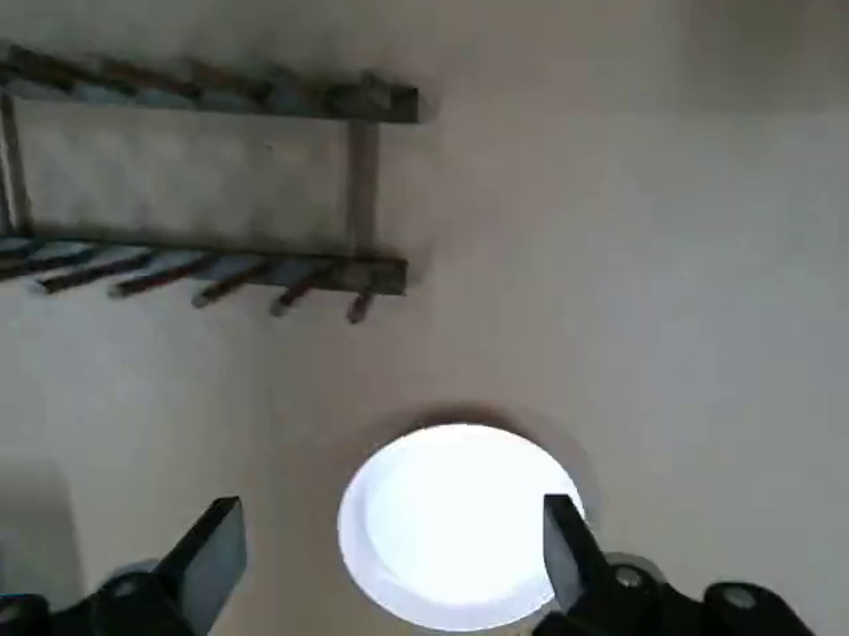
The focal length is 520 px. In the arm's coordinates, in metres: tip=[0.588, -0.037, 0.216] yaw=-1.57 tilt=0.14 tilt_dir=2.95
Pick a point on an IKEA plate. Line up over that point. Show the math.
IKEA plate: pixel (451, 524)
Going straight down, the gripper lands at: (422, 322)
Error right in the picture ≈ 0.021 m
Error up in the picture ≈ -0.165 m
Picture right, in the arm's axes = (cos(yaw), sin(yaw)) = (cos(-1.57), sin(-1.57)) = (0.001, -1.000)
Picture up, in the arm's axes = (-sin(yaw), cos(yaw)) = (1.000, 0.001)
Move = error right × picture right + error up × picture up = 0.021 × (0.001, -1.000) + (-0.165) × (1.000, 0.001) = (-0.165, -0.021) m
Goal = tip + move = (0.588, -0.037) + (-0.165, -0.021) = (0.423, -0.058) m
Distance to move = √((-0.165)² + (-0.021)²) = 0.166 m
Lined up already (within 0.02 m)? 0.166 ≥ 0.02, so no
